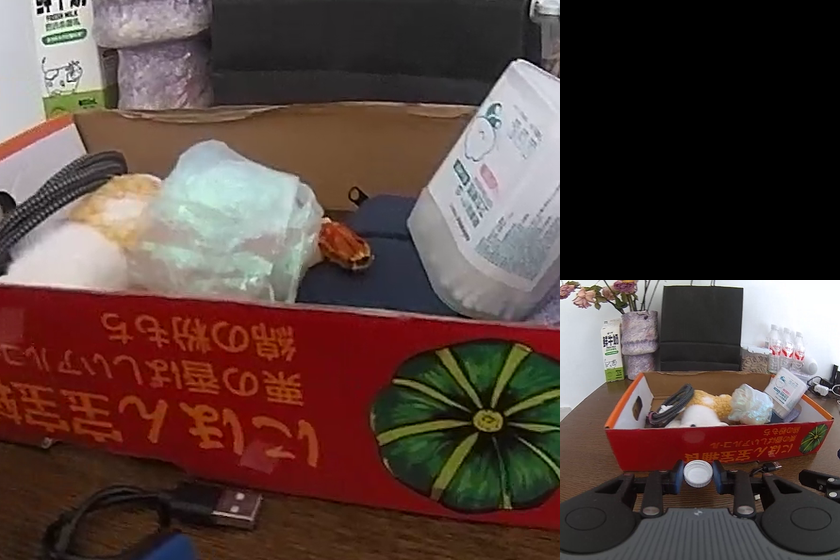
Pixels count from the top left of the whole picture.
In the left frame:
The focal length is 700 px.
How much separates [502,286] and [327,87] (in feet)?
1.093

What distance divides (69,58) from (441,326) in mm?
604

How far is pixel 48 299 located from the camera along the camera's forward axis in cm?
20.1

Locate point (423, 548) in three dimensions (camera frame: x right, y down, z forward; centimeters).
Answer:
(3.9, 7.6, 18.6)

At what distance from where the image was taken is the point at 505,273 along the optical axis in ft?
0.786

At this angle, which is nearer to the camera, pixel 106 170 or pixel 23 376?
pixel 23 376

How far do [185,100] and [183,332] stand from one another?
472 mm

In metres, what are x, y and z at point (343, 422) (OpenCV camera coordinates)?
(0.017, 0.039, 0.187)

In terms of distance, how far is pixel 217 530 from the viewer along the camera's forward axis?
0.663 ft

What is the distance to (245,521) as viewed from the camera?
19.9 cm

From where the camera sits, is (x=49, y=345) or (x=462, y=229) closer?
(x=49, y=345)

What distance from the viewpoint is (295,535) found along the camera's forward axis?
0.645 feet

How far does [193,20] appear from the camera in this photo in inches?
22.73

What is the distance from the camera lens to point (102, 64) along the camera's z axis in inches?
25.98

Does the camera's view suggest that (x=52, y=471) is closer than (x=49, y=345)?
No

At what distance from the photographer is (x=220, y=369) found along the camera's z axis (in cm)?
19.2

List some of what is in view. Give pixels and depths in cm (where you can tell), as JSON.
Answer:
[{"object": "milk carton", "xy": [66, 38], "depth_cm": 64.9}, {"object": "black USB cable", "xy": [160, 505]}]

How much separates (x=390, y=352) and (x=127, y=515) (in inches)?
4.05
